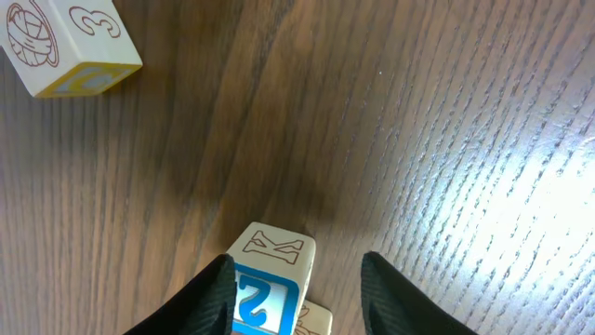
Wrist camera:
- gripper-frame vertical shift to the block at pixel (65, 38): up by 3 inches
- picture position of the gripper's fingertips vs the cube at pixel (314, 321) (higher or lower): higher
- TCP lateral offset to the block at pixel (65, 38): left by 3 inches
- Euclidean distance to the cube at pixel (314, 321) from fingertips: 2 inches
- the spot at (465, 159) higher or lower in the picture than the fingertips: higher
